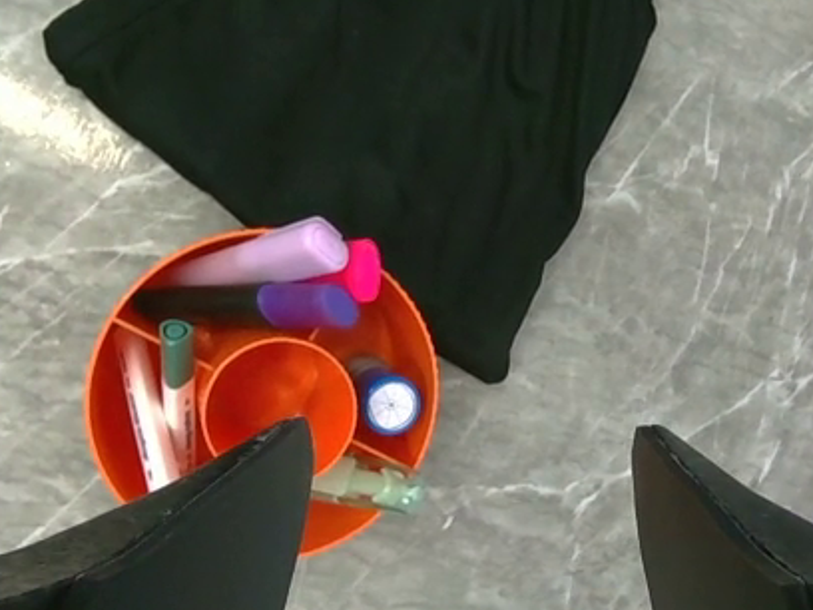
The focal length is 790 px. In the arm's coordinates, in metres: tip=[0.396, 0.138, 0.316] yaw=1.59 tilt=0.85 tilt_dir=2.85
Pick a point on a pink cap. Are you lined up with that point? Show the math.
Pink cap: pixel (357, 278)
Going straight down, the gripper lands at: (337, 356)
Gap right in the picture ≈ 0.008 m
Gap up in the picture ≈ 0.033 m
Picture right, in the arm's axes = (cos(yaw), sin(yaw)) = (cos(1.59), sin(1.59)) = (-0.019, 1.000)
Picture up, in the arm's axes = (-sin(yaw), cos(yaw)) = (-1.000, -0.019)
Move = gap right * picture right + gap up * picture up = 0.008 * (-0.019, 1.000) + 0.033 * (-1.000, -0.019) = (-0.033, 0.007) m
Target = tip + move = (0.396, 0.138) + (-0.033, 0.007) = (0.363, 0.145) m
Length of the move = sqrt((-0.033)^2 + 0.007^2) = 0.034 m
Lined up (within 0.02 m)? 0.034 >= 0.02, so no
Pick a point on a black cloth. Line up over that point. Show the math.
Black cloth: pixel (393, 54)
Going straight down, the gripper lands at: (337, 356)
Gap right in the picture ≈ 0.043 m
Gap up in the picture ≈ 0.152 m
Picture right, in the arm's axes = (cos(yaw), sin(yaw)) = (cos(1.59), sin(1.59)) = (-0.019, 1.000)
Picture up, in the arm's axes = (-sin(yaw), cos(yaw)) = (-1.000, -0.019)
Move = gap right * picture right + gap up * picture up = 0.043 * (-0.019, 1.000) + 0.152 * (-1.000, -0.019) = (-0.153, 0.040) m
Target = tip + move = (0.396, 0.138) + (-0.153, 0.040) = (0.243, 0.178) m
Length of the move = sqrt((-0.153)^2 + 0.040^2) = 0.158 m
Lined up before the move (within 0.02 m)? 0.158 >= 0.02, so no
